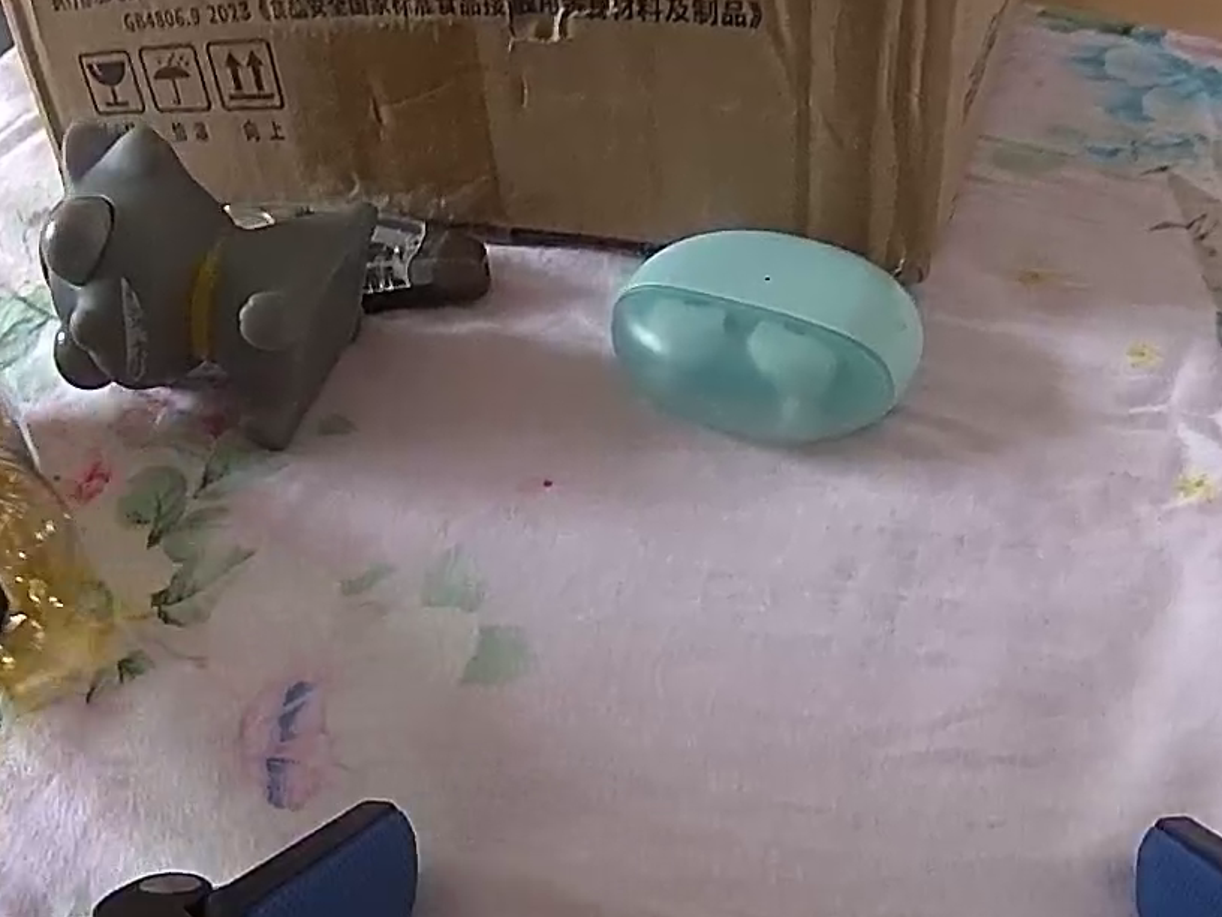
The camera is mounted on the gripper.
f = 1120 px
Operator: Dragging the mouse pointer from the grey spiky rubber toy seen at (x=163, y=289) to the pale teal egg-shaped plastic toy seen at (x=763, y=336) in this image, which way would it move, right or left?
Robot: Right
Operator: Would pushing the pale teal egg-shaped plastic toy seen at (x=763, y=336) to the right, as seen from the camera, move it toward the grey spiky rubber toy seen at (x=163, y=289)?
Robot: No
